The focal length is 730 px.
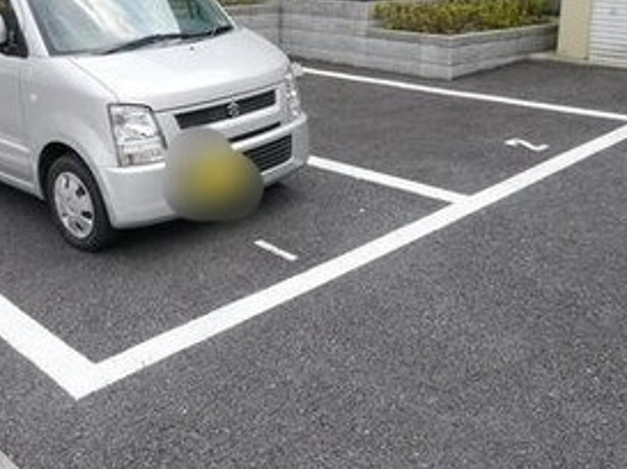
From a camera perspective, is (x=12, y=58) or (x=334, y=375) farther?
(x=12, y=58)

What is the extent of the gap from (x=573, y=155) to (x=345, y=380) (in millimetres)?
3660

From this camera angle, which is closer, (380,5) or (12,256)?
(12,256)

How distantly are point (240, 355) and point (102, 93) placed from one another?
156cm

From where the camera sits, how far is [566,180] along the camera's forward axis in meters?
5.32

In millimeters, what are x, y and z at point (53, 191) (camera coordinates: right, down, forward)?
(-1515, -255, 4208)

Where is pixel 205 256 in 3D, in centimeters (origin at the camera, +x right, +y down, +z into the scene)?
(-61, 11, 413)

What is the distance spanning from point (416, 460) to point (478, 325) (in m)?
1.00

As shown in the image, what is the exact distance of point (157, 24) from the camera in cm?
438

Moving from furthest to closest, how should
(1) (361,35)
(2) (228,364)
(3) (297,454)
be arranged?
(1) (361,35) → (2) (228,364) → (3) (297,454)

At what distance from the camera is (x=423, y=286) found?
3806mm

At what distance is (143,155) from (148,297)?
2.43 feet

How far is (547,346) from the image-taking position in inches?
130

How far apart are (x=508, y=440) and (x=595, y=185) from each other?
119 inches

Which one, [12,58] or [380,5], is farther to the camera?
[380,5]

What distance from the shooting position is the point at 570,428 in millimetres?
2791

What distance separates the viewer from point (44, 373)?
312 centimetres

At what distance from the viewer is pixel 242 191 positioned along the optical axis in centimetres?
420

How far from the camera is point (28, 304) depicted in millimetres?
3654

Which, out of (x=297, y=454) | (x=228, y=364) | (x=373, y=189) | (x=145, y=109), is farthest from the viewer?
(x=373, y=189)

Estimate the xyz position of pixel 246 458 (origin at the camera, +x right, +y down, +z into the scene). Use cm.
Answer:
(-23, 76, 264)

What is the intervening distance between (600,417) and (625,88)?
20.7ft

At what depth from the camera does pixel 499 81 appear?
8.56 meters
